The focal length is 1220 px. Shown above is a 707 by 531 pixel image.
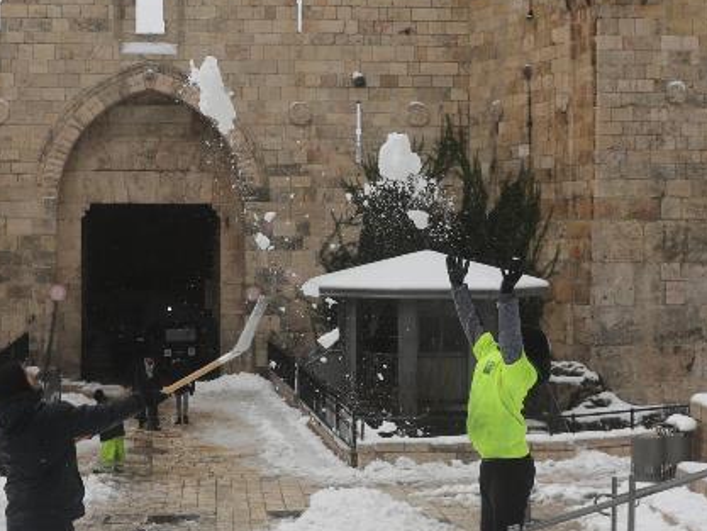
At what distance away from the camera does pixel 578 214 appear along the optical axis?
1730 cm

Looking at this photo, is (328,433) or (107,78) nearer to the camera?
(328,433)

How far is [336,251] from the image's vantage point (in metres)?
18.8

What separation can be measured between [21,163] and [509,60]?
7837 millimetres

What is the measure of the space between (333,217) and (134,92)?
12.5 ft

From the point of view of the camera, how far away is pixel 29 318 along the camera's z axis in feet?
62.6

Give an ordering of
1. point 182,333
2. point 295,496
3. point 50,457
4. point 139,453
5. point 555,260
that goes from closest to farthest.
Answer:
point 50,457, point 295,496, point 139,453, point 555,260, point 182,333

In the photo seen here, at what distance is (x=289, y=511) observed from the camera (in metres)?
11.1

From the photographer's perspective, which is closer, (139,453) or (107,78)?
(139,453)

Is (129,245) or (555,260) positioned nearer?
(555,260)

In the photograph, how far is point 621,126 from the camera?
674 inches

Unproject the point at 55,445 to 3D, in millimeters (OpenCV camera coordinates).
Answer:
(-1329, 803, 5335)

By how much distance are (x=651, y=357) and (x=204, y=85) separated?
26.2 feet

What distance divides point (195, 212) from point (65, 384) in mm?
5022

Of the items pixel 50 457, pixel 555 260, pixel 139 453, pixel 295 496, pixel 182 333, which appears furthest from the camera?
pixel 182 333

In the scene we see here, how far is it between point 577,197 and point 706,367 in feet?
9.34

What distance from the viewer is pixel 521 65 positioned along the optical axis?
18880 mm

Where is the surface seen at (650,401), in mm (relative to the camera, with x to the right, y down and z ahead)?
(3899, 1802, 16900)

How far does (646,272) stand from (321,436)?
546 centimetres

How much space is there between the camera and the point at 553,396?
15015 millimetres

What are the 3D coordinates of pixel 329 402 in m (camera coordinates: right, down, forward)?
(-0.30, 1.65, 14.81)

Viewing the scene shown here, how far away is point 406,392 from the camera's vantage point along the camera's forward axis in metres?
14.1

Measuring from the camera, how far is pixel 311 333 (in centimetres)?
2013
